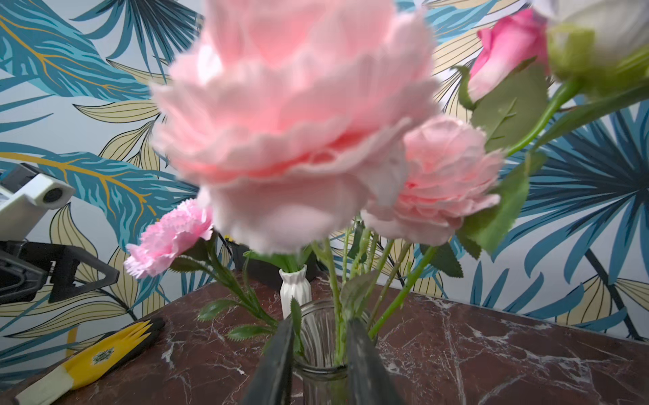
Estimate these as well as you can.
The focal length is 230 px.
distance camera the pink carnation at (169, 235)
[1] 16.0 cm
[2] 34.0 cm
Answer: 1
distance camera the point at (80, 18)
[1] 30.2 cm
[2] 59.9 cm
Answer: 2
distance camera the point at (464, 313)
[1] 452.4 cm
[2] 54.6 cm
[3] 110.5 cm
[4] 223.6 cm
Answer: 2
